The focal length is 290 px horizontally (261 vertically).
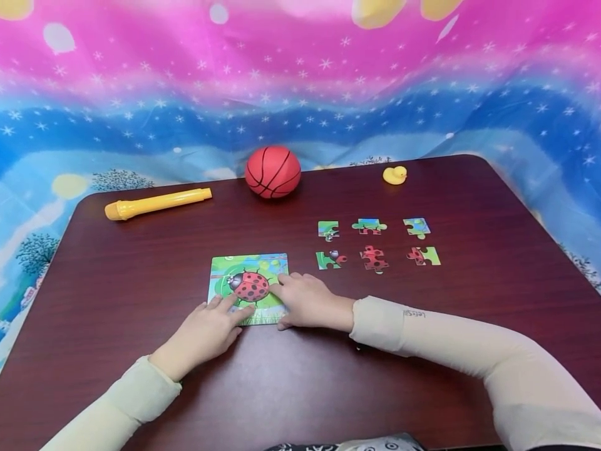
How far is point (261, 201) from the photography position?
671mm

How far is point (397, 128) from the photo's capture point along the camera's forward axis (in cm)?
69.5

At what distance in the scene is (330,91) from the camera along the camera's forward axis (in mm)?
533

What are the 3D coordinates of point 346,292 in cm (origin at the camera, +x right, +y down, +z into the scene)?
(8.0, 13.2, 53.2)

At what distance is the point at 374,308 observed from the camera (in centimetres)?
38.8

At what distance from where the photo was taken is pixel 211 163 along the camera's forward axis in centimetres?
67.5

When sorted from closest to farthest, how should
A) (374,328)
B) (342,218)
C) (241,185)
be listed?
(374,328), (342,218), (241,185)

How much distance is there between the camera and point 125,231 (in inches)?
24.52

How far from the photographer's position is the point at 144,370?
339 mm

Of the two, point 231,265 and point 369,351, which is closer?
point 369,351

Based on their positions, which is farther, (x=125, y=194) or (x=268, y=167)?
(x=125, y=194)

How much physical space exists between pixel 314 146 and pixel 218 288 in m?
0.405

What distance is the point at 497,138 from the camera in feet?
2.354

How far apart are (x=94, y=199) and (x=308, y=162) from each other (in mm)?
537

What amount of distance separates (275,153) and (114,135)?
31.8cm

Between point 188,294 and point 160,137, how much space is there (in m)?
0.358

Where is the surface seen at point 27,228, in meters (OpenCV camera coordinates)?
(-0.545, 0.007, 0.534)

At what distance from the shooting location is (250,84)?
513mm

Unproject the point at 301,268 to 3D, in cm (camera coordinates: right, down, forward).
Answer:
(0.0, 9.0, 56.3)

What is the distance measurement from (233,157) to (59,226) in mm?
426

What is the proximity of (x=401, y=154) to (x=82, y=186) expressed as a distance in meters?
0.784

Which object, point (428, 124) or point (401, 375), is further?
point (428, 124)

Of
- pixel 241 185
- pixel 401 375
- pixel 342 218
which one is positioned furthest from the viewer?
pixel 241 185
